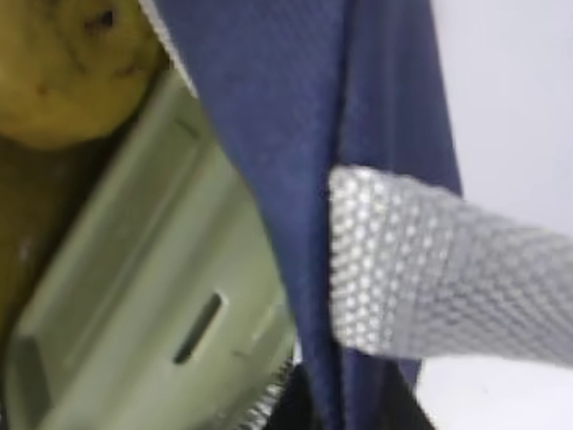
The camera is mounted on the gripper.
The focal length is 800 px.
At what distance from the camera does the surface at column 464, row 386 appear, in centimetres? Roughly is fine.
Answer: The camera is 27 centimetres from the surface at column 464, row 386.
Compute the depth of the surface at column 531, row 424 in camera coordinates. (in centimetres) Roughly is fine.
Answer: It's roughly 26 centimetres from the lens.
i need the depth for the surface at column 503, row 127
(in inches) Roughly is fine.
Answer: About 11 inches.
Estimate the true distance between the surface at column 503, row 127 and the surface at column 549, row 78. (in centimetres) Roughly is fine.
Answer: Looks like 2 centimetres.
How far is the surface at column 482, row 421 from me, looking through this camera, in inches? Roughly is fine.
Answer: Somewhere near 10 inches.
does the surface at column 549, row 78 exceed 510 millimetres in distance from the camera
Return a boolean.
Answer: False
